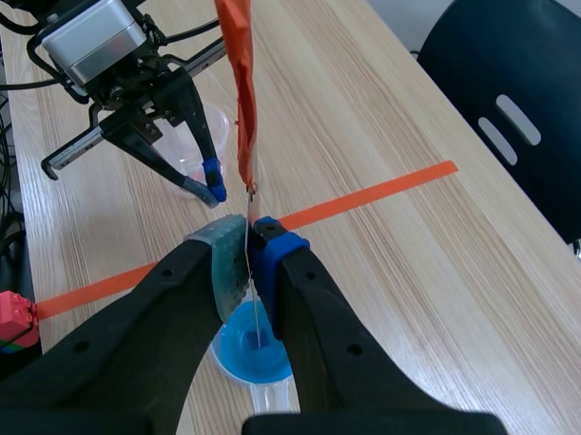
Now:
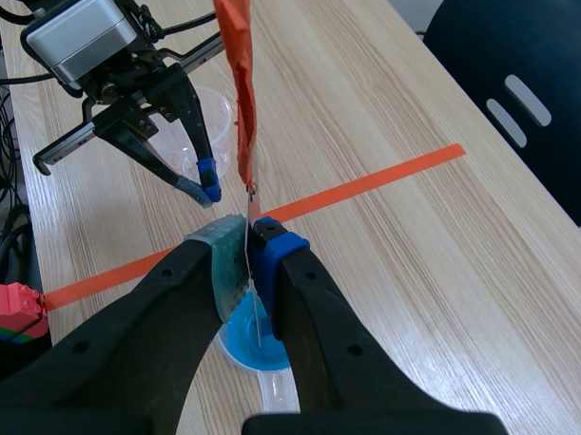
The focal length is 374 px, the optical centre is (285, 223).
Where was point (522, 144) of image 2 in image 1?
[513, 162]
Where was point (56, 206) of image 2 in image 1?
[51, 214]
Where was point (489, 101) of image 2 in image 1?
[481, 119]
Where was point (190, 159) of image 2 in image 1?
[187, 170]
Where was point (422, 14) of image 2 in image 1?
[416, 35]
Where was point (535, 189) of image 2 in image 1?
[525, 206]
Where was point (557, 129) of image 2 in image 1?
[547, 149]
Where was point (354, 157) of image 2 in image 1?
[348, 171]
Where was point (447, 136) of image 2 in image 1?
[440, 153]
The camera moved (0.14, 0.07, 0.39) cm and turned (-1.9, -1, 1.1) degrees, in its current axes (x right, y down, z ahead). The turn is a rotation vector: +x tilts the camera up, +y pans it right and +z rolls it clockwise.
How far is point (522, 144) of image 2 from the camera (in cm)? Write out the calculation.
In image 1: (513, 162)
Lens distortion: small
With the camera's turn undone = (513, 162) rotated by (1.9, 1, -1.1) degrees = (522, 144)
Shift in x = 522 - 522 = 0 px, too small to triangulate
Depth: about 65.7 cm
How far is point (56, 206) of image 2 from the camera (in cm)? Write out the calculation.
In image 1: (51, 214)
Lens distortion: small
With the camera's turn undone = (51, 214) rotated by (1.9, 1, -1.1) degrees = (59, 206)
Shift in x = 59 - 56 = 3 px, too small to triangulate
Depth: about 44.3 cm
